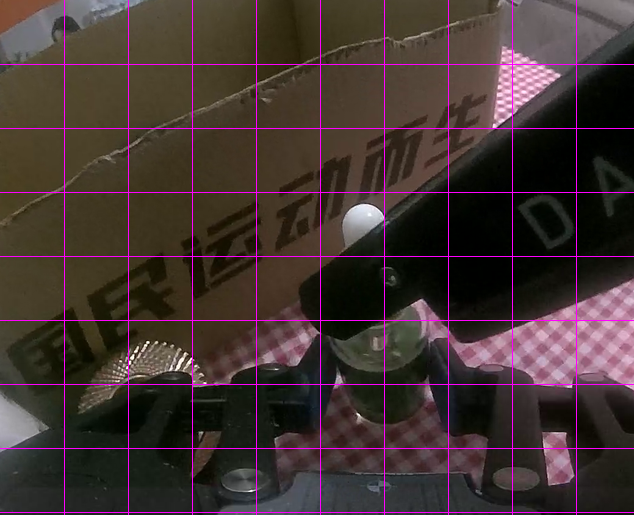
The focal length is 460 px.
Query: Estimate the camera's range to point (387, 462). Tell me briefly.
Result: Roughly 158 mm.
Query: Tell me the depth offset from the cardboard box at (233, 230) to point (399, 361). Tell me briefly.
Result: Looks like -47 mm.
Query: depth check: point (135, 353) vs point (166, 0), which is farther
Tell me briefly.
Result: Farther: point (166, 0)
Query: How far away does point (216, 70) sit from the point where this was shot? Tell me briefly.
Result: Its depth is about 331 mm.
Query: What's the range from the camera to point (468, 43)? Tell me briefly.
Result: 168 mm from the camera.
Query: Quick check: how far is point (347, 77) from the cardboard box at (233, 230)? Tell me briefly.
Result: The distance is about 67 mm.
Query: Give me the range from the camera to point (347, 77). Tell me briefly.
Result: It's about 149 mm away.
